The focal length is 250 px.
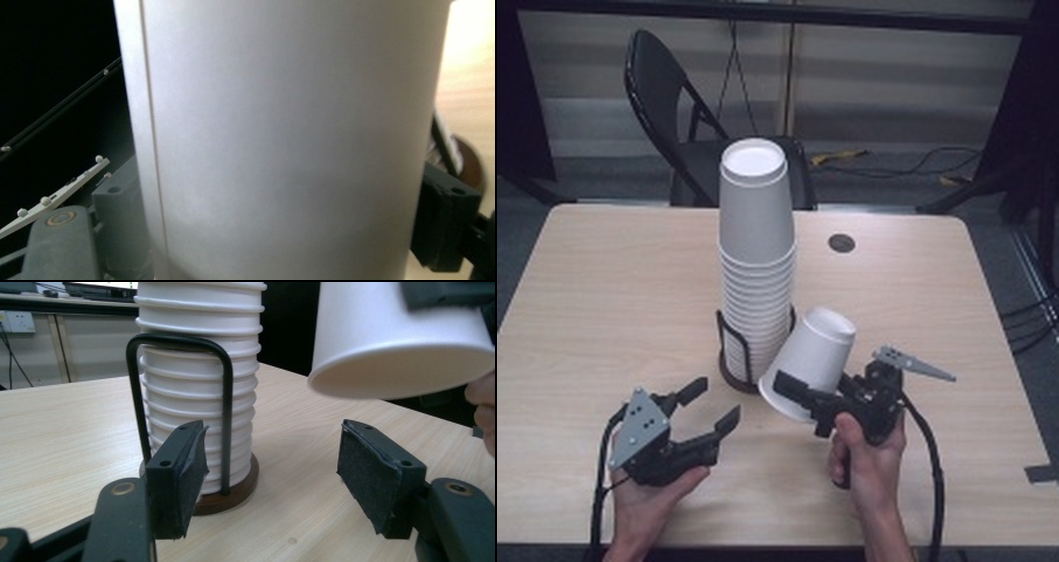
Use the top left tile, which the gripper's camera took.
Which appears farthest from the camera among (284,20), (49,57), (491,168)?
(49,57)

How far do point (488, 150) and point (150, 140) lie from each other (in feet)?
0.798

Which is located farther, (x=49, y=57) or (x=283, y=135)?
(x=49, y=57)

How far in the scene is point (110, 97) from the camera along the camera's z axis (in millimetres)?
1134

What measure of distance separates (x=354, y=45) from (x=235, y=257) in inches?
1.91

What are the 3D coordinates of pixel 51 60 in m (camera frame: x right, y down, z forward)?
(-0.780, -0.318, 1.006)

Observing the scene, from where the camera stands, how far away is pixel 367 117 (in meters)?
0.047

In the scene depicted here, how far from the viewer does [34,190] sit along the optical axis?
1.015m

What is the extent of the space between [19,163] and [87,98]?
347 mm

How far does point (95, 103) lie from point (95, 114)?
0.051 metres

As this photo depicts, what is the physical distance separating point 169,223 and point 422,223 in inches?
2.74

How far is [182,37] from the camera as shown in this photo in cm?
4.5

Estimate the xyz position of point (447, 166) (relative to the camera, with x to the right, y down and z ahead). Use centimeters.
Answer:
(12.9, 1.7, 16.2)

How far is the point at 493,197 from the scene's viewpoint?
0.166 meters

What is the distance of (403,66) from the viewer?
0.047 m

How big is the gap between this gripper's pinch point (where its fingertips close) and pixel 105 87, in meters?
1.211

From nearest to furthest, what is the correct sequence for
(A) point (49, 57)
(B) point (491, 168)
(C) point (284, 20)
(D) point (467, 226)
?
(C) point (284, 20), (D) point (467, 226), (B) point (491, 168), (A) point (49, 57)

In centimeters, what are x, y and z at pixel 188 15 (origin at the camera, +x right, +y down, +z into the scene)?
(-1.0, -2.2, 4.4)

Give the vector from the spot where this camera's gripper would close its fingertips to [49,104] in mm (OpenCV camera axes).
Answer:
(-802, -148, 899)

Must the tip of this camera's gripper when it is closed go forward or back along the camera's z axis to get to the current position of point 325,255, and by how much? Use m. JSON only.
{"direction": "back", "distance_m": 0.058}

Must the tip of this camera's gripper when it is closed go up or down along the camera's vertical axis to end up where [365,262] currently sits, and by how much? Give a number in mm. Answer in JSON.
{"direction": "down", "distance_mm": 22}

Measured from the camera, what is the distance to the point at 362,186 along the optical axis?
0.051m

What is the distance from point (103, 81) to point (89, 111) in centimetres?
14.5

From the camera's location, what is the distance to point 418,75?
0.159 feet

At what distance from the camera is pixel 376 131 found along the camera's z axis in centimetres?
4.8

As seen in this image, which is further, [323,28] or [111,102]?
[111,102]
